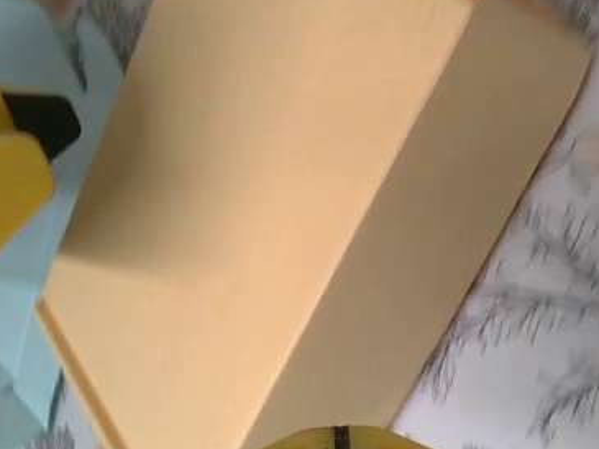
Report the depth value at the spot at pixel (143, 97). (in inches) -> 7.3 in.
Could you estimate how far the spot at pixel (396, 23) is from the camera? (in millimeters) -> 122 mm.
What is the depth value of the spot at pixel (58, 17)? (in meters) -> 0.319 m.
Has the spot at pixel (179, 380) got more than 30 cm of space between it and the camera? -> No.
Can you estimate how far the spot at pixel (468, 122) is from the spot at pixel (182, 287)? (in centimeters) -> 8.1 cm.
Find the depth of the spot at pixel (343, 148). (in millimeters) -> 129 mm.
